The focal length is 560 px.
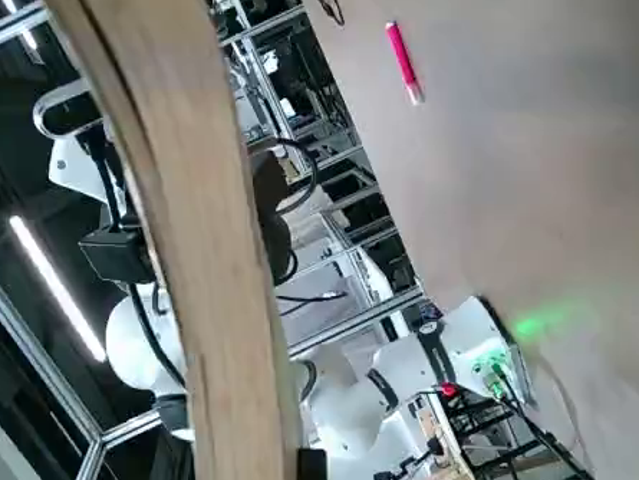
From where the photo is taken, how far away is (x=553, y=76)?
508mm

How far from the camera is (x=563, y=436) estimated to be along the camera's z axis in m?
0.94

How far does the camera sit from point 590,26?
42.9 cm

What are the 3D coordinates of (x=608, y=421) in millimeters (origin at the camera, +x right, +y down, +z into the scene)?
(383, 241, 725)

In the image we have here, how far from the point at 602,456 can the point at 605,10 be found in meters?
0.65

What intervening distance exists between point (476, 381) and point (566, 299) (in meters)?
0.39

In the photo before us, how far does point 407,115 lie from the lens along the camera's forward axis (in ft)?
3.35

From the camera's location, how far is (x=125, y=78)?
0.07m

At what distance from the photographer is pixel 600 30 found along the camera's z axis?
0.42 m

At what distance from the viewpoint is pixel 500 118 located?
2.141 feet

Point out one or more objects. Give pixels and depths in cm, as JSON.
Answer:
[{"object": "book", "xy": [196, 259], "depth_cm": 8.0}]

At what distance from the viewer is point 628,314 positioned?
1.828ft

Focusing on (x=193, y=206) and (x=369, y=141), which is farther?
(x=369, y=141)

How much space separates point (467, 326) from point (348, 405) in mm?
265

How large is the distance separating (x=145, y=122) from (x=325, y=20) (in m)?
1.36

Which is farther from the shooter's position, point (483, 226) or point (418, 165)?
point (418, 165)

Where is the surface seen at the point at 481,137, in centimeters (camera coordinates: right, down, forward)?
(21.0, -13.2, 73.0)

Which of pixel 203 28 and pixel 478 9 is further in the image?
pixel 478 9
